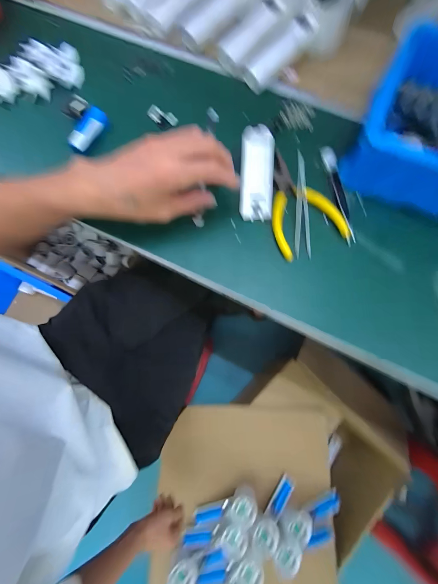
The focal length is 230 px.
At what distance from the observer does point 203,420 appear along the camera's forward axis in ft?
2.703

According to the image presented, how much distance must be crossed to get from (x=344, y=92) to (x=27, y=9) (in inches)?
21.53

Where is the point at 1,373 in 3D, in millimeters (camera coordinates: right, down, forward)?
(-229, 85, 239)

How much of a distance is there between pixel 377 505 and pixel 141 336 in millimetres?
777

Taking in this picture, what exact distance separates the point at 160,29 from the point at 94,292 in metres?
0.426

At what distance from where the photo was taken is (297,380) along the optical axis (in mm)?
642

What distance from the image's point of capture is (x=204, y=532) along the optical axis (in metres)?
0.556

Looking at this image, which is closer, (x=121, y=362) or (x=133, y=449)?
(x=133, y=449)

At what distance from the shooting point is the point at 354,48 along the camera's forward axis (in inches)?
13.15

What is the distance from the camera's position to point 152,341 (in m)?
0.421

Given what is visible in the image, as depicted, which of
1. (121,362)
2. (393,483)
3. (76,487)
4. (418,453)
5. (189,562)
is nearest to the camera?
(76,487)

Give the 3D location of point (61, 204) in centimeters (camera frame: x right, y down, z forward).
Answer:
(-15.8, -8.8, 22.8)

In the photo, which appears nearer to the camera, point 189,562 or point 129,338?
point 129,338

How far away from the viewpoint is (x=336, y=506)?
56.0 cm

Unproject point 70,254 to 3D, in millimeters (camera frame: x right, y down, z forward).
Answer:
(-613, -153, 936)

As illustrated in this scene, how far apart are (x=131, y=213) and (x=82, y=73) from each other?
284 mm

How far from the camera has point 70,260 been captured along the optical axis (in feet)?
3.038

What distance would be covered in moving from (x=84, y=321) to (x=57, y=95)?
35.4cm

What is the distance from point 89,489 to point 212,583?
1.581 feet

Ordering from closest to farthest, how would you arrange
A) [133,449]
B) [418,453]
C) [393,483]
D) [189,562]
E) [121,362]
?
1. [133,449]
2. [121,362]
3. [189,562]
4. [393,483]
5. [418,453]

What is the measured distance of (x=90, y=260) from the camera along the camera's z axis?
91.2 cm

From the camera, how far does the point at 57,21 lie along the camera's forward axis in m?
0.381

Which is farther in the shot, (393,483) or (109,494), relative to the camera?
(393,483)
